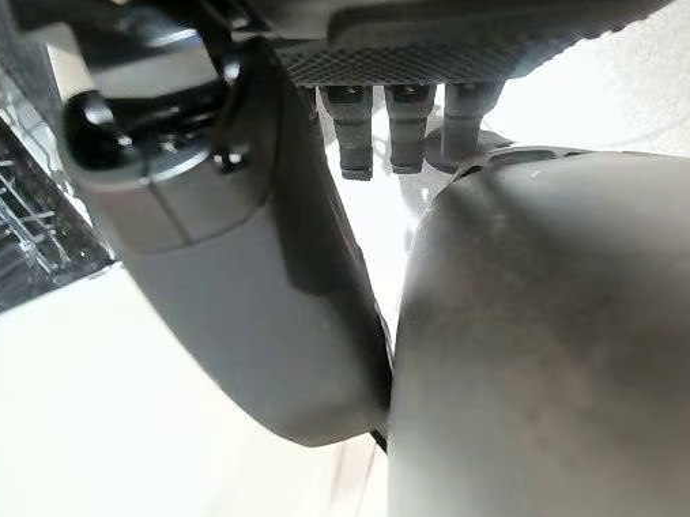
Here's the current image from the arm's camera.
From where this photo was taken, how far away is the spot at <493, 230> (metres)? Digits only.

0.086

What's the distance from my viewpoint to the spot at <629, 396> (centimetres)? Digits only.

4.4

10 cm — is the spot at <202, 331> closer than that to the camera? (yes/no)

Yes.

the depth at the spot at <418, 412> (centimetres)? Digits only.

6.7

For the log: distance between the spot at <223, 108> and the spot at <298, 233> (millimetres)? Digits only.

20

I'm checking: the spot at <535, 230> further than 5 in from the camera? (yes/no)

No.

